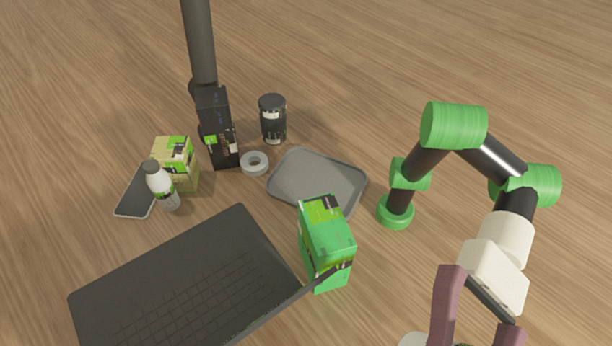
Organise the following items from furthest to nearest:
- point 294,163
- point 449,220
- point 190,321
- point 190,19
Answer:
1. point 294,163
2. point 449,220
3. point 190,19
4. point 190,321

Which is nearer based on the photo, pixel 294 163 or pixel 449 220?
pixel 449 220

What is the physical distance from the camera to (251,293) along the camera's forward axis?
622 millimetres

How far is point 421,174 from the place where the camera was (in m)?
0.560

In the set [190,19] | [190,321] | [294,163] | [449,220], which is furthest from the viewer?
[294,163]

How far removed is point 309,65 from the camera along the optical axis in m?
1.105

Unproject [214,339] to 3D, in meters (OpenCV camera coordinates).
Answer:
(-0.153, 0.279, 0.571)

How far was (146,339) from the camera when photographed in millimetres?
570

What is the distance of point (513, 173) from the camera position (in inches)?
17.02

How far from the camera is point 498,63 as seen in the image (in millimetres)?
1130

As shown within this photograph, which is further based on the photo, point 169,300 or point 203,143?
point 203,143

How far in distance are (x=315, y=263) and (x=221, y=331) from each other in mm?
204

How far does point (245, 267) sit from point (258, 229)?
0.282 feet

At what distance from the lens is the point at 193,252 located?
0.670m

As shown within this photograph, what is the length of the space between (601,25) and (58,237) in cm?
188.6

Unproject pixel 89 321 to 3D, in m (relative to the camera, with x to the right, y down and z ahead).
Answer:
(-0.372, 0.256, 0.585)

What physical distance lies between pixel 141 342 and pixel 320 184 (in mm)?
458

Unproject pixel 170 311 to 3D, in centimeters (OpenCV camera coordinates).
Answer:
(-23.8, 24.3, 59.9)

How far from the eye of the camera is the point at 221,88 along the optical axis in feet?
2.333

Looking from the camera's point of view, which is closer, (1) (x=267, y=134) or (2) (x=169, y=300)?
(2) (x=169, y=300)

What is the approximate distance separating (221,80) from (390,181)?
65.6cm

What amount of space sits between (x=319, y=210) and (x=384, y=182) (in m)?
0.297

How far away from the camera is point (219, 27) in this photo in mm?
1246
